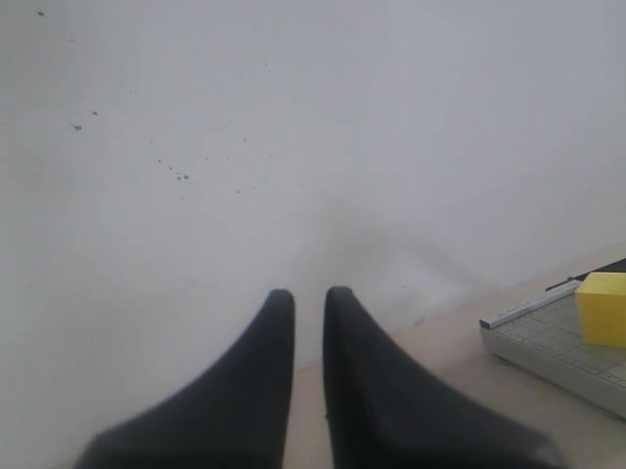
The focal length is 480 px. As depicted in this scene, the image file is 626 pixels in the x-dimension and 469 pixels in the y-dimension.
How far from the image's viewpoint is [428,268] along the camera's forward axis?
75.0 cm

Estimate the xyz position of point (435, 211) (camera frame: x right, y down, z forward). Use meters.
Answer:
(0.191, -0.002, 0.741)

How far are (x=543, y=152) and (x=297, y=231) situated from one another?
43.4cm

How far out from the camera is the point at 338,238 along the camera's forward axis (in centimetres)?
69.1

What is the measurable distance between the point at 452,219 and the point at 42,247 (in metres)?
0.565

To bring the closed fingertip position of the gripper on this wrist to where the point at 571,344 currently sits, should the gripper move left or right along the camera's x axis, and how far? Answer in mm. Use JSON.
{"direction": "right", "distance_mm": 281}

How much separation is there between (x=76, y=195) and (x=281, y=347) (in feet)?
1.829

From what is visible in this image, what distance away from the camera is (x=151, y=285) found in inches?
23.81

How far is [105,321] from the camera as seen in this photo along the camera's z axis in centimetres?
59.0

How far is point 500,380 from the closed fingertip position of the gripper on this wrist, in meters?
0.511

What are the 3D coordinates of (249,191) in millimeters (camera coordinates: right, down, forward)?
(-82, -29, 640)

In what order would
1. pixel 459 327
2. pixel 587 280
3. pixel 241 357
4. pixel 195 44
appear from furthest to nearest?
pixel 459 327, pixel 195 44, pixel 587 280, pixel 241 357

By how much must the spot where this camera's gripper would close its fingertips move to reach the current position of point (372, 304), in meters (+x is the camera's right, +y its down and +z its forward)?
(0.090, 0.106, 0.602)

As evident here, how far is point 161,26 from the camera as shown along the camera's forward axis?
583mm

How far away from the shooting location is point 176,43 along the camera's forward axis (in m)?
0.591

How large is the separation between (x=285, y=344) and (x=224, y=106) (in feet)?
1.858

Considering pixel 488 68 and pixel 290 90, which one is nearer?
pixel 290 90

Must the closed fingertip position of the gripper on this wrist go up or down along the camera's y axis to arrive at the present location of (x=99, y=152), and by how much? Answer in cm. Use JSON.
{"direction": "up", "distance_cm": 10.3}

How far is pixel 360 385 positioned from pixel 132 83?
1.911 feet

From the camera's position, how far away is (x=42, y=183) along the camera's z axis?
1.829ft

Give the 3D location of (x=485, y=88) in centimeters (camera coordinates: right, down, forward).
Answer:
(26.6, -19.0, 73.9)

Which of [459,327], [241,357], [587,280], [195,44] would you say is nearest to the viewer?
[241,357]

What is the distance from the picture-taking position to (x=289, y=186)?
25.88 inches

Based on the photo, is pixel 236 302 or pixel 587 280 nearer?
pixel 587 280

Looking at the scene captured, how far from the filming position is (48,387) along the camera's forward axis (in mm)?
577

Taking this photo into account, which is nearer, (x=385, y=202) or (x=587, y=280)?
(x=587, y=280)

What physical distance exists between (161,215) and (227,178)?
95 millimetres
